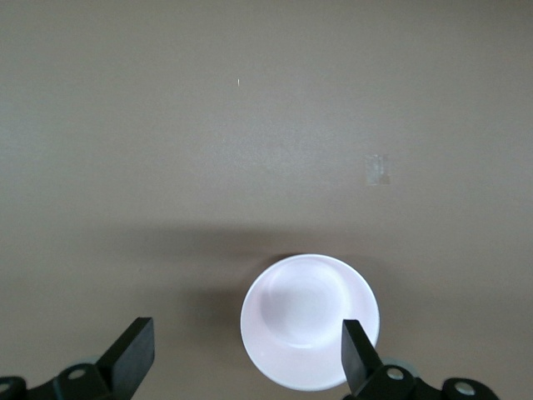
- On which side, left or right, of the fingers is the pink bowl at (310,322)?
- right
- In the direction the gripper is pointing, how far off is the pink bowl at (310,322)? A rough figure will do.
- roughly 15 centimetres
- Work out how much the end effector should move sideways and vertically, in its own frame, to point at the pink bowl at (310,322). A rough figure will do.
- right by 5 centimetres, down by 7 centimetres
